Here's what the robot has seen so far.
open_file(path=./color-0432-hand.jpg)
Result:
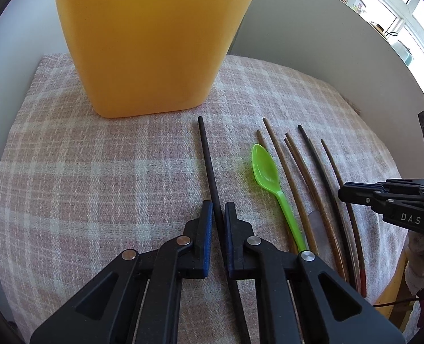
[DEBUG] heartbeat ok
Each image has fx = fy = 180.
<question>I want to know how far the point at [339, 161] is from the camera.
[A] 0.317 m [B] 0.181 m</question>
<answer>[B] 0.181 m</answer>
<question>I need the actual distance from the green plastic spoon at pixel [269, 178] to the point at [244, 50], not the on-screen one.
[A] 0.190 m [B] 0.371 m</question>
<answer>[B] 0.371 m</answer>
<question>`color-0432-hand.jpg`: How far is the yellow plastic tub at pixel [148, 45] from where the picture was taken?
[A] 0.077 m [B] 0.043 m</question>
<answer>[A] 0.077 m</answer>
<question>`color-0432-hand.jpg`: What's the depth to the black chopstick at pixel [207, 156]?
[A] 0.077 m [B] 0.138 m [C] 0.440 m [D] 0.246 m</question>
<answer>[B] 0.138 m</answer>
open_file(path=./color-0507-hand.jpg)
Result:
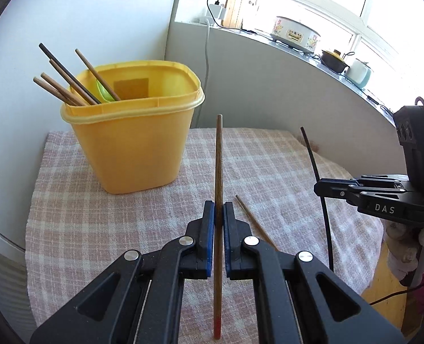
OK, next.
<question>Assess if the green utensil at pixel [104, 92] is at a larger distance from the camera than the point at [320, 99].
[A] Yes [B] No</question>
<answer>[B] No</answer>
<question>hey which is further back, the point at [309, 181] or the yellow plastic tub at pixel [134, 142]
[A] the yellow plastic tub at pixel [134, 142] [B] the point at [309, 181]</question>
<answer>[B] the point at [309, 181]</answer>
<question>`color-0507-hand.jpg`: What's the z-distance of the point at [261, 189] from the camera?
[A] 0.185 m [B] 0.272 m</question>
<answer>[B] 0.272 m</answer>
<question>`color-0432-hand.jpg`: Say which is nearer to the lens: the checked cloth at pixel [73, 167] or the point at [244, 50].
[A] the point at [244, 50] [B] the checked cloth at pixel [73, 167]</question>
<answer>[B] the checked cloth at pixel [73, 167]</answer>
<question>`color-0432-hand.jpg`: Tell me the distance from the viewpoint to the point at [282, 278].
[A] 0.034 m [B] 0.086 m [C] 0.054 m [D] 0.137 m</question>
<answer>[C] 0.054 m</answer>
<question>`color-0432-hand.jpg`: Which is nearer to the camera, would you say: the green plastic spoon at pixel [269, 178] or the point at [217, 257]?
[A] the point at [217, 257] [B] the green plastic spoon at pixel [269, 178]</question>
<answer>[A] the point at [217, 257]</answer>
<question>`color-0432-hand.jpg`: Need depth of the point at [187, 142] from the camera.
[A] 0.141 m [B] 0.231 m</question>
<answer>[A] 0.141 m</answer>
